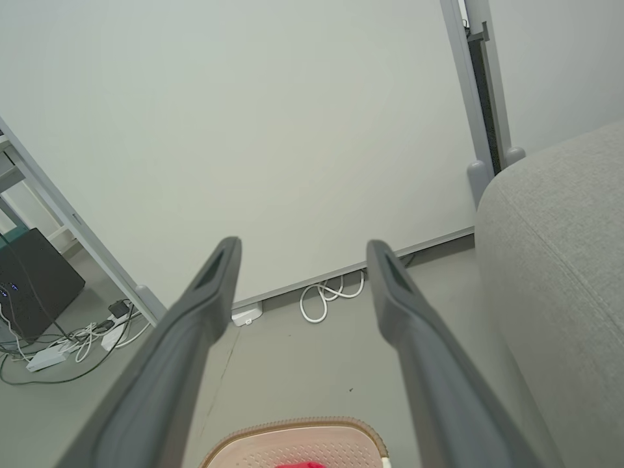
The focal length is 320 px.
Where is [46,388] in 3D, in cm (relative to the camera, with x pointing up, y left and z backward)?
(-58.8, 100.9, -115.3)

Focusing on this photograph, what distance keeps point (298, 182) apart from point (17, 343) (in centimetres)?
172.7

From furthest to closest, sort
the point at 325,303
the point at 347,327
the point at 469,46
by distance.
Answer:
the point at 325,303 → the point at 347,327 → the point at 469,46

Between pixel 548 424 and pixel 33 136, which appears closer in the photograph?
pixel 548 424

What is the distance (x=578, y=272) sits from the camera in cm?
26.6

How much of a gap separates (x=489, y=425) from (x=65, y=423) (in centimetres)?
130.8

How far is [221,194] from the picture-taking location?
30.31 inches

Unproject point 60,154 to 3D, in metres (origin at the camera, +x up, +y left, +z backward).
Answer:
(0.192, 0.606, -0.738)

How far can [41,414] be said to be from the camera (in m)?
1.03

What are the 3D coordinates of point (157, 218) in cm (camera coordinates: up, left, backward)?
(4.0, 40.1, -81.7)

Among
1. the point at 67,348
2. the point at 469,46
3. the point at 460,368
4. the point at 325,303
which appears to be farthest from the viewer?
the point at 67,348

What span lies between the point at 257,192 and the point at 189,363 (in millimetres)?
713

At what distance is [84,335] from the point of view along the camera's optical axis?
52.89 inches

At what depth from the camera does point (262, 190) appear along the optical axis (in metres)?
0.76

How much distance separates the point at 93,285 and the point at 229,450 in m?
2.05

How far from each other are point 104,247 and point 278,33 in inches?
28.55

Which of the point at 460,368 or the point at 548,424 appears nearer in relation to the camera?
the point at 460,368

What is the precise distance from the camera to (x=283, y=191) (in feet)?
2.49

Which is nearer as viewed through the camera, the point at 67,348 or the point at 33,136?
the point at 33,136

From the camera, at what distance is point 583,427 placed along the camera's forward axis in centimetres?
24.6

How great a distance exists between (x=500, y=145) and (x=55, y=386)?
5.340 feet

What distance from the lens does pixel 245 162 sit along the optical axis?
72.7 cm

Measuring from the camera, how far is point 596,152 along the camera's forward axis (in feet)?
1.17
